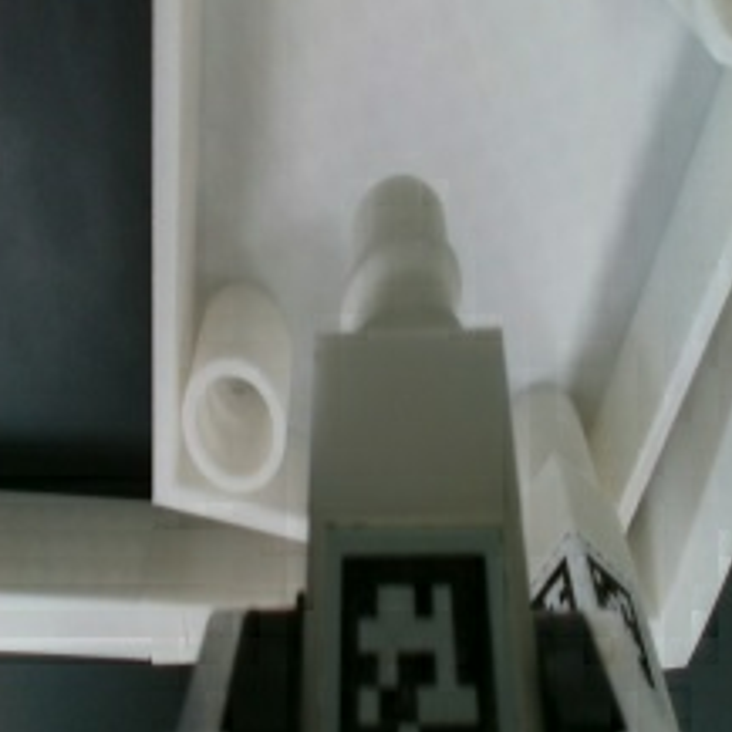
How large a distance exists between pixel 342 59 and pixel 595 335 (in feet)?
0.351

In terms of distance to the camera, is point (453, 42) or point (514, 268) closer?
point (453, 42)

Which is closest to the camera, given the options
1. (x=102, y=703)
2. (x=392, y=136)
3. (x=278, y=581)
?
(x=392, y=136)

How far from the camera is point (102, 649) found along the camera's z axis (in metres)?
0.212

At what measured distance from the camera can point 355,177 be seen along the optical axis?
0.173m

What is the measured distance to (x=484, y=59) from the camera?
159 millimetres

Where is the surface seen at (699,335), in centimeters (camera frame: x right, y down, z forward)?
(10.4, -0.5, 16.5)

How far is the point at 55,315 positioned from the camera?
0.633 feet

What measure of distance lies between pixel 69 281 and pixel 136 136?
4.3 cm

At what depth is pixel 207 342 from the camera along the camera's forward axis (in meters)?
0.173

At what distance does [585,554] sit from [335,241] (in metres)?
0.097

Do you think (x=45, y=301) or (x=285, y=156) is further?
(x=45, y=301)

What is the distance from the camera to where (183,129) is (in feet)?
0.474

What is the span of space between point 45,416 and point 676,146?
231 mm

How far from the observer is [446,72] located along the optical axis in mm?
160

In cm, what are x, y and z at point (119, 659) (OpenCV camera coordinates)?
(-11.8, 7.9, 25.9)

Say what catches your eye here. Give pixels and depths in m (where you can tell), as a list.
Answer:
- leg (406, 362)
- white panel (497, 126): 0.166 m
- round corner socket (234, 403): 0.188 m

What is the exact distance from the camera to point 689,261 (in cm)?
16.8
